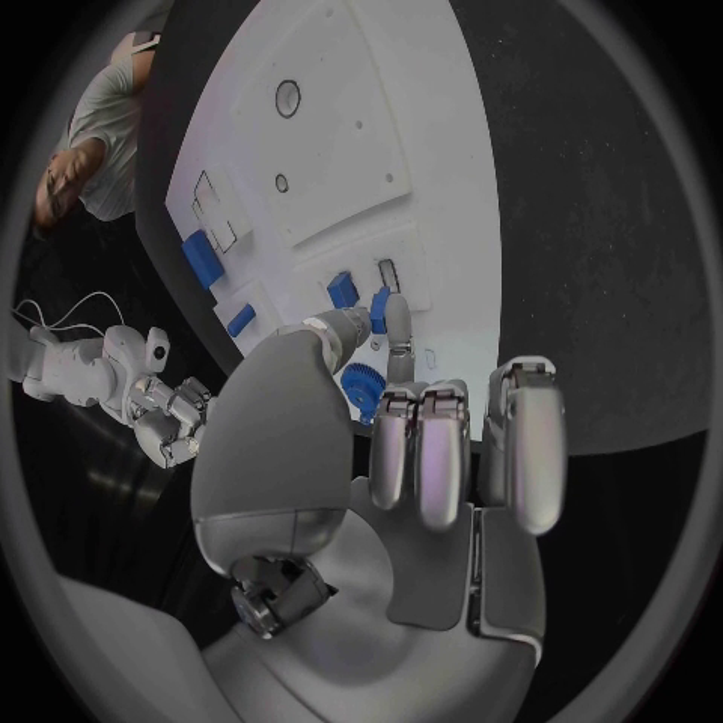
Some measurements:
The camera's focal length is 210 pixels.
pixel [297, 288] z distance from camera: 7 in
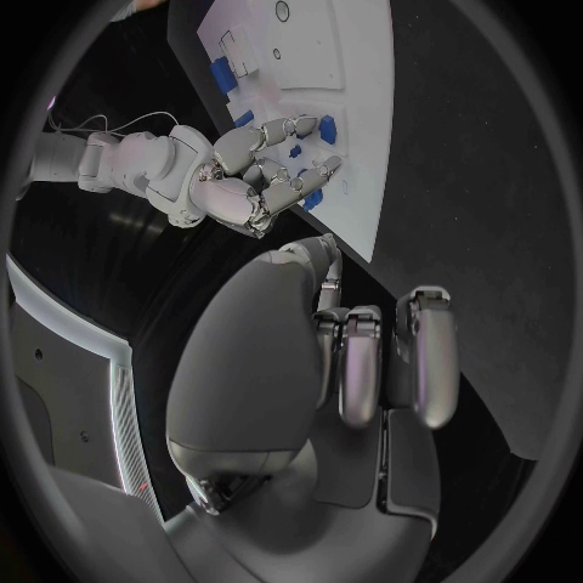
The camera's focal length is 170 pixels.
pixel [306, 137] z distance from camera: 8 in
